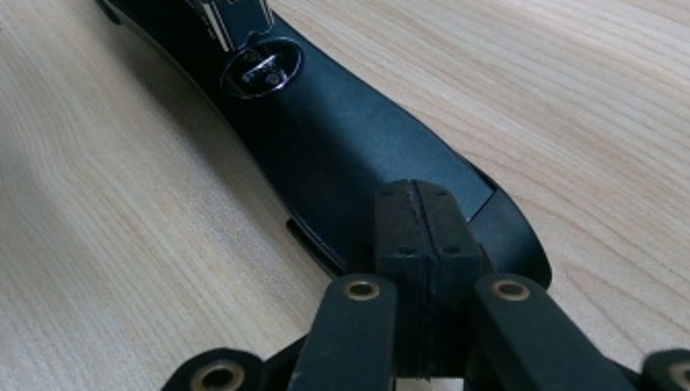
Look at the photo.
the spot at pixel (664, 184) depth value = 13 centimeters
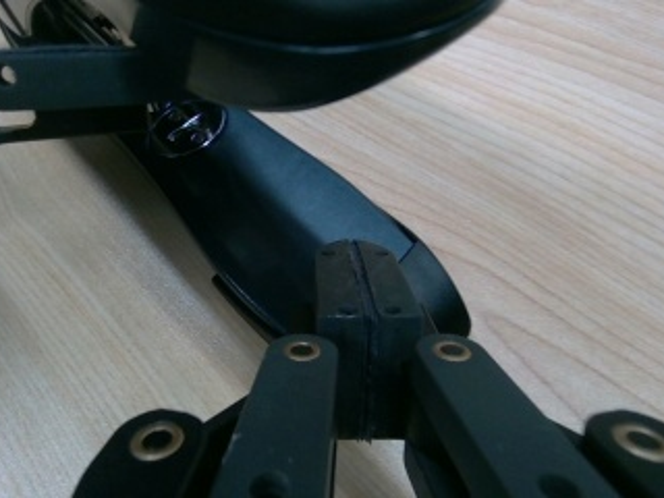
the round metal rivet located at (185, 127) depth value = 15 centimeters
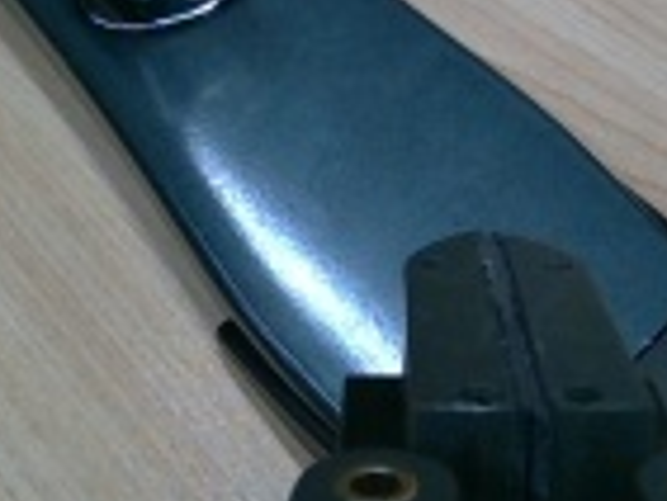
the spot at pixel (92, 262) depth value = 14 centimeters
